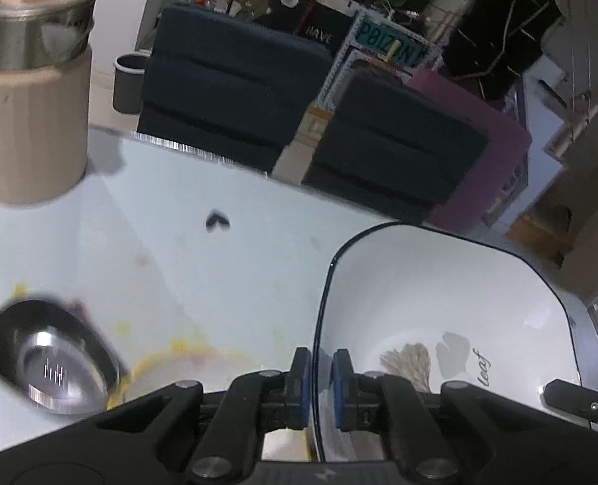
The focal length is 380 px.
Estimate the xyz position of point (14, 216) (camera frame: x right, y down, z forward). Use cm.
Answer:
(-31.4, -3.4, 33.4)

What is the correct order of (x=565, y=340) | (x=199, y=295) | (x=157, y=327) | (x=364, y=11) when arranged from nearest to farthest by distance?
(x=565, y=340), (x=157, y=327), (x=199, y=295), (x=364, y=11)

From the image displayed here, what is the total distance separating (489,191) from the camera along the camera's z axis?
2.001 metres

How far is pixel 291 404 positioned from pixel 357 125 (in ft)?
2.670

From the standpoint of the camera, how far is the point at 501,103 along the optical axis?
175.8 cm

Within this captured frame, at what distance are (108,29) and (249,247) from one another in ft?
6.342

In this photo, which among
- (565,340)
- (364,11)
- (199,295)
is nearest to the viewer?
(565,340)

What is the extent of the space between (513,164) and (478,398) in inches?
86.01

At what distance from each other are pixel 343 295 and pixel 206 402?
0.091 m

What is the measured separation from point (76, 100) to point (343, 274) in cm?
34.3

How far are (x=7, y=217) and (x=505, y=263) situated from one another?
18.27 inches

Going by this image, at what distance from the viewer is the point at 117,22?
160.3 centimetres

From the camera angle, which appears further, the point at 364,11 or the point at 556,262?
the point at 556,262

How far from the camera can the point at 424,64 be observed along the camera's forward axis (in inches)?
67.95

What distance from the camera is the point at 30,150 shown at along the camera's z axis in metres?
0.310

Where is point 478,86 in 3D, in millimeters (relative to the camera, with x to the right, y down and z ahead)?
(914, -832, 1711)

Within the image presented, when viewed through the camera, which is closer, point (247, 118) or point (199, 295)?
point (199, 295)

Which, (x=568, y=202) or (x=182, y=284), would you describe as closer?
(x=182, y=284)

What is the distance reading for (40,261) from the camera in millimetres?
317

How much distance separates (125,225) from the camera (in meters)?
0.388

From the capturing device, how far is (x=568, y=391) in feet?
0.574

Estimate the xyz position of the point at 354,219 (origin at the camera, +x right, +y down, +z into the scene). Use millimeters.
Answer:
(79, -33, 546)

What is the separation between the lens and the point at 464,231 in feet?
7.246
